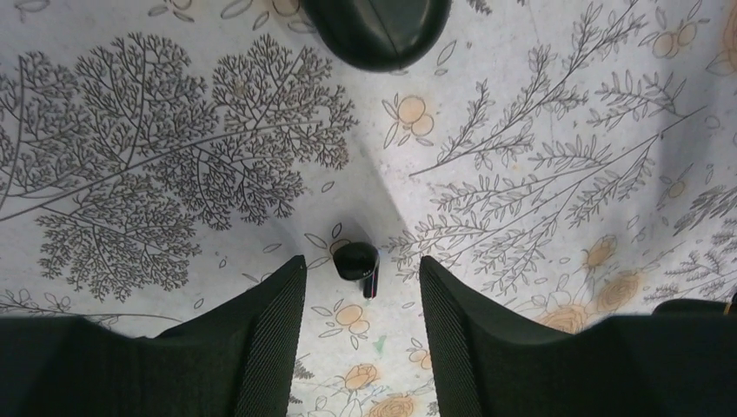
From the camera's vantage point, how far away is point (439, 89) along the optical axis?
13.2cm

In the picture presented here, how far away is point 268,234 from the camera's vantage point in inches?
5.60

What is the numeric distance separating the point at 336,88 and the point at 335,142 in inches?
0.74

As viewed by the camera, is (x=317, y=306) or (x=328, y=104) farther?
(x=317, y=306)

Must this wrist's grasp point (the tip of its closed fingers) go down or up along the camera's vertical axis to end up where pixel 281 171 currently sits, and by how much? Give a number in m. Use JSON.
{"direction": "up", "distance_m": 0.033}

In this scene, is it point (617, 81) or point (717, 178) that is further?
point (717, 178)

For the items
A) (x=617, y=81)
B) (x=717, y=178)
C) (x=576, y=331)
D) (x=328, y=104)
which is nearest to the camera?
(x=328, y=104)

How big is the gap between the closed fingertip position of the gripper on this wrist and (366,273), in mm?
9

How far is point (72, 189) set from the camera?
11.8 cm

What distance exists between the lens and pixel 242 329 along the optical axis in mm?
74

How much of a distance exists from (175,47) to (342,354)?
0.477 feet

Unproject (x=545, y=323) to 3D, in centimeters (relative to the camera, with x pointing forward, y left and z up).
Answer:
(20.9, -9.9, -6.3)

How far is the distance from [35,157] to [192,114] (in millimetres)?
48

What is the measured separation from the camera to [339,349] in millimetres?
180

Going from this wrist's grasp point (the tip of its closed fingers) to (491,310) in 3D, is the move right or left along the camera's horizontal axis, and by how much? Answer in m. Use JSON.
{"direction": "right", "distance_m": 0.031}

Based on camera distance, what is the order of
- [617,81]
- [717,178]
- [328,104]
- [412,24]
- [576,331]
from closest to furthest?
[412,24] < [328,104] < [617,81] < [717,178] < [576,331]

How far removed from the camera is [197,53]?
10.9cm

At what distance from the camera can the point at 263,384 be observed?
0.082m

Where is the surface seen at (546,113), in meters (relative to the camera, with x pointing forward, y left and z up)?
(0.147, -0.070, 0.039)

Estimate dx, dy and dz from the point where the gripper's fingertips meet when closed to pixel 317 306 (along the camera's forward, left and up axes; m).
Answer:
(0.015, 0.021, -0.023)

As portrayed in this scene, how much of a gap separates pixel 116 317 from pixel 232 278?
0.046 metres

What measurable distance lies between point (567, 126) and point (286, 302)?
0.426 ft

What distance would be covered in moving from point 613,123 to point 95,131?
7.56 inches

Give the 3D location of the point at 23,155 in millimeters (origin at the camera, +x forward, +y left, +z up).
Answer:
(111, 104, 17)

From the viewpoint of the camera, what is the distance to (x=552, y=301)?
0.202m

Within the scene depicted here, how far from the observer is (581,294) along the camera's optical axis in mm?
206

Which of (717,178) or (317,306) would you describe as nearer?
(317,306)
